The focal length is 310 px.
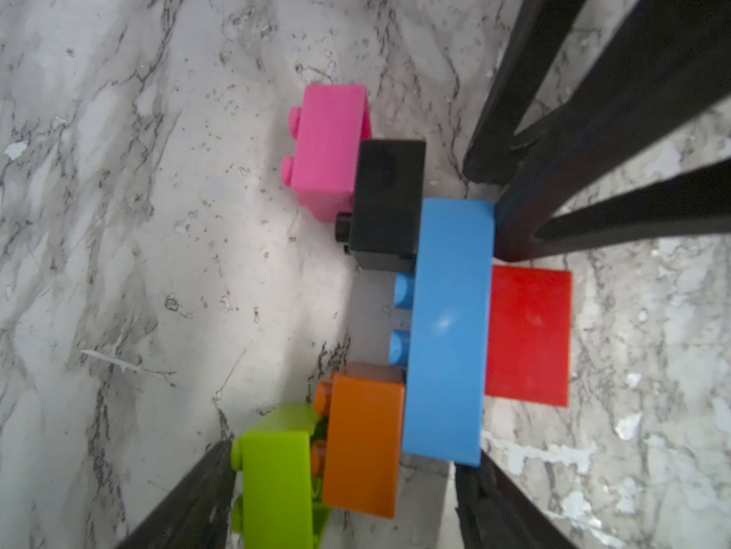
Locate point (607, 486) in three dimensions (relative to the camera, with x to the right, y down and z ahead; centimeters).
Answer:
(7.7, 6.3, 10.3)

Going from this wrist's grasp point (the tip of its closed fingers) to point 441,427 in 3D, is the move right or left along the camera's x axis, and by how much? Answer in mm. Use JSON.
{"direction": "right", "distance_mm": 26}

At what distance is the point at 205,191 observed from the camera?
0.423 ft

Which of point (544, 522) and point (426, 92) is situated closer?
point (544, 522)

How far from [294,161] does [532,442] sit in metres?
0.12

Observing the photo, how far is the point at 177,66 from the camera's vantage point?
13.8 centimetres

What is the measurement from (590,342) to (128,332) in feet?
0.58

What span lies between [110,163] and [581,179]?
178 mm

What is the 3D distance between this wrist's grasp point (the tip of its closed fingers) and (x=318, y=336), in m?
0.04

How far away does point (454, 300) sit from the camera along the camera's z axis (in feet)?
0.27

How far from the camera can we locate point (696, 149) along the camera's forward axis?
0.375 ft

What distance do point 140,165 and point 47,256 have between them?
0.06 m

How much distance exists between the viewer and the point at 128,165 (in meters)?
0.13

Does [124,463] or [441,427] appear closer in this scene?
[441,427]

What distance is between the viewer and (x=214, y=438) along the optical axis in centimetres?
11.5

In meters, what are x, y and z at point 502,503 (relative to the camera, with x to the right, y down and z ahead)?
(0.029, 0.046, 0.068)

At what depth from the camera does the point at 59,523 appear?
11.6cm

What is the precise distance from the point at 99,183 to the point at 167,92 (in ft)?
0.17

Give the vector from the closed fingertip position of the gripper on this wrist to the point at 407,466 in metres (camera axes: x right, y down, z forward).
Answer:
(0.022, 0.011, 0.014)

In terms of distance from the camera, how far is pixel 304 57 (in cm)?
13.2

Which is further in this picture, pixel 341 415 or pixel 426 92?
pixel 426 92

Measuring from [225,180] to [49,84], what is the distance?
113mm

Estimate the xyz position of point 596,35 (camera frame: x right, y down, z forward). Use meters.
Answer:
(0.085, -0.083, 0.123)

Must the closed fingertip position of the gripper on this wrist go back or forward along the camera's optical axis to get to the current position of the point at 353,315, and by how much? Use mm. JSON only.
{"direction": "forward", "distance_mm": 23}

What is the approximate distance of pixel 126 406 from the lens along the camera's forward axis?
0.394 ft
